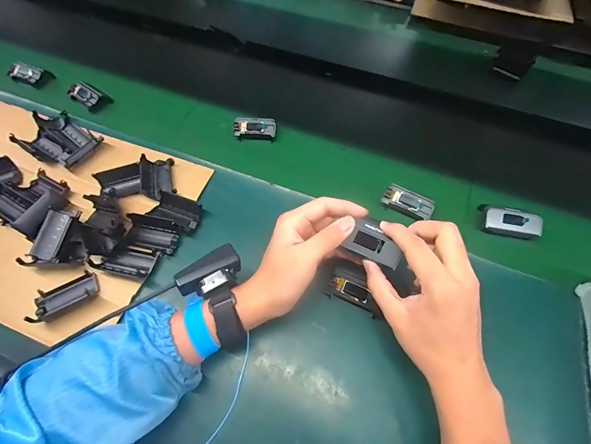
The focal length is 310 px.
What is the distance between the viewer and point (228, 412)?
0.332m

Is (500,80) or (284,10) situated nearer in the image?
(500,80)

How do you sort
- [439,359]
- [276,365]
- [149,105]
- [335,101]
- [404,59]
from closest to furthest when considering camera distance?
[439,359], [276,365], [149,105], [335,101], [404,59]

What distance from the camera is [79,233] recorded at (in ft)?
1.358

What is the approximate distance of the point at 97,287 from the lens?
0.394 metres

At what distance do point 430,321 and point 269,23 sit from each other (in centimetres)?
92.7

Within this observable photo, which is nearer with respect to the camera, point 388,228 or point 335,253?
point 388,228

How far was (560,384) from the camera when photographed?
34.7cm

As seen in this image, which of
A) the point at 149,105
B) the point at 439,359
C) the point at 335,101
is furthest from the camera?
the point at 335,101

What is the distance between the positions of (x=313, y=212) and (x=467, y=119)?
21.33 inches

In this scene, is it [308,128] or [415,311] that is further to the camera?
[308,128]

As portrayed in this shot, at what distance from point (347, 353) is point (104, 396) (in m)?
0.245

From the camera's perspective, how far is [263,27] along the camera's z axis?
899mm

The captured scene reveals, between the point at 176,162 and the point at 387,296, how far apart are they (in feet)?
1.215

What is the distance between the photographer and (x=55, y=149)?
1.679ft

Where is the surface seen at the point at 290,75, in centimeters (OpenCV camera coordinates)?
(-1.0, -30.3, 63.7)

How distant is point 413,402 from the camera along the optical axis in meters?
0.326

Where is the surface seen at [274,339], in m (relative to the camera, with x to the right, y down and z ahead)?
(-0.025, 0.140, 0.366)

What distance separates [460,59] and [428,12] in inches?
6.23

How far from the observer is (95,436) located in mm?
273

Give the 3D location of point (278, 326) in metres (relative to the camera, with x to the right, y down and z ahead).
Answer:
(-0.021, 0.126, 0.373)

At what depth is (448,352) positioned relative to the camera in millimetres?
270

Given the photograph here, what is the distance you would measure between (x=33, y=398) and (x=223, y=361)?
0.170 m
